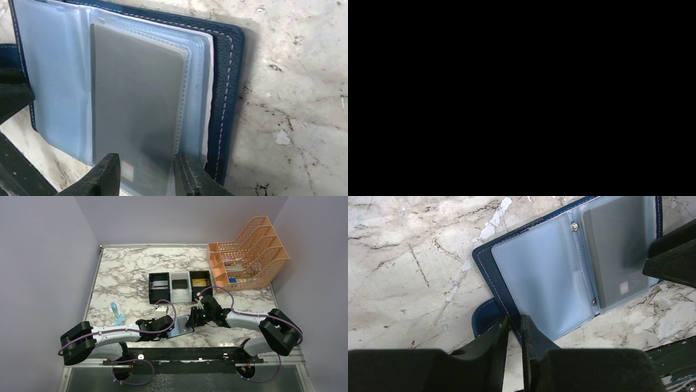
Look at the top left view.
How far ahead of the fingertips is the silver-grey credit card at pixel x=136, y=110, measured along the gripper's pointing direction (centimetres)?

Approximately 2 cm.

